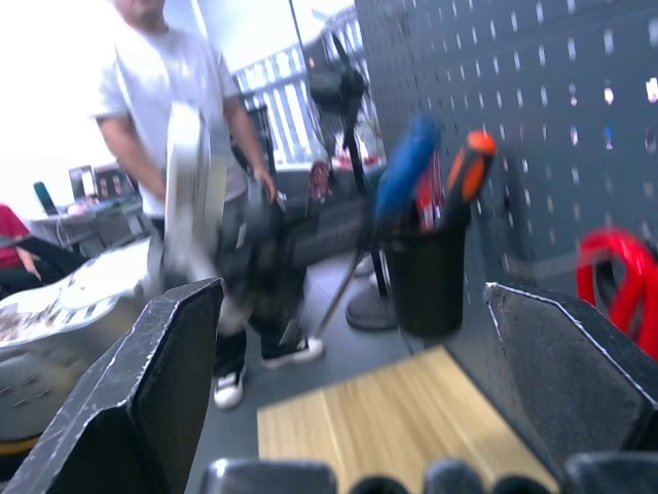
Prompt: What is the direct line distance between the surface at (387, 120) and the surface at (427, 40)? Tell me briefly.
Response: The distance is about 17.7cm.

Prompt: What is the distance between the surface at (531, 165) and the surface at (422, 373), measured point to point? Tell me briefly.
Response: Just about 33.0cm.

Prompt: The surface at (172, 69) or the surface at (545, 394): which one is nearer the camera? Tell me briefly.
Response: The surface at (545, 394) is the nearer one.

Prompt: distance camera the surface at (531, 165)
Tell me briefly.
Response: About 31.1cm from the camera.

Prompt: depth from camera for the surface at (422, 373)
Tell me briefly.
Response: About 54.4cm from the camera.

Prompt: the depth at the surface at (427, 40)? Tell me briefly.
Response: 41.0cm, roughly.

